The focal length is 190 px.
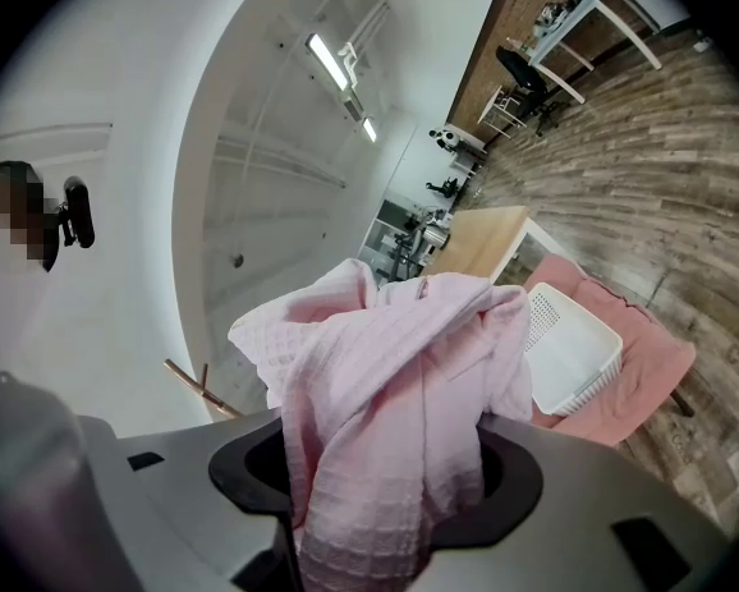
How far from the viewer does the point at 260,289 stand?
3.81 m

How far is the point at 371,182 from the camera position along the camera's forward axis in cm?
507.6

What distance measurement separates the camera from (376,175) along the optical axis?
4976 mm

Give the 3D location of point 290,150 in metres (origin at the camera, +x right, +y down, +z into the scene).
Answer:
(-1.303, -2.444, 2.686)

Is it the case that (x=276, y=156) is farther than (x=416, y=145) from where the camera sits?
No

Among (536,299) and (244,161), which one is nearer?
(536,299)

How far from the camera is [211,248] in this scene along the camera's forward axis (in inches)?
88.63

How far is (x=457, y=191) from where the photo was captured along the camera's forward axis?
457.8cm

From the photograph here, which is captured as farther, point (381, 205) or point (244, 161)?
point (381, 205)

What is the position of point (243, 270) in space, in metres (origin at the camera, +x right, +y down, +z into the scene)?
(-2.253, -0.481, 3.101)

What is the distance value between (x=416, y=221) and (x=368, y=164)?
2113 millimetres

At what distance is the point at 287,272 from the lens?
463.6cm

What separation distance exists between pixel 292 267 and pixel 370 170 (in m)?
3.43

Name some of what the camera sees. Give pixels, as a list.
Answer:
- basket [569,352]

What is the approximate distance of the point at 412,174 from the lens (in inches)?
188.51

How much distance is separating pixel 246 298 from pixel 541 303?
167.37 inches

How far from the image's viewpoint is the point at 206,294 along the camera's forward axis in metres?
2.46

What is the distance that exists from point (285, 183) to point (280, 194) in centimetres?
22.4
